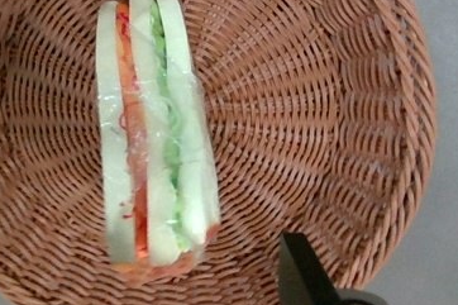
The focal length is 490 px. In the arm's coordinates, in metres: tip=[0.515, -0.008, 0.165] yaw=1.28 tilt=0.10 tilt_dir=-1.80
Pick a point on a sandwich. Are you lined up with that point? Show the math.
Sandwich: pixel (154, 139)
Going straight down, the gripper lands at: (159, 181)
Gap right in the image ≈ -0.003 m
Gap up in the image ≈ 0.015 m
Image right, in the arm's axes = (cos(yaw), sin(yaw)) = (cos(1.28), sin(1.28)) = (0.287, 0.958)
Image up, in the arm's axes = (-sin(yaw), cos(yaw)) = (-0.958, 0.287)
Move = gap right × image right + gap up × image up = -0.003 × (0.287, 0.958) + 0.015 × (-0.958, 0.287) = (-0.015, 0.001) m
Goal = tip + move = (0.515, -0.008) + (-0.015, 0.001) = (0.500, -0.007) m
Distance to move = √((-0.015)² + 0.001²) = 0.015 m
Lined up (within 0.02 m)? 0.015 < 0.02, so yes
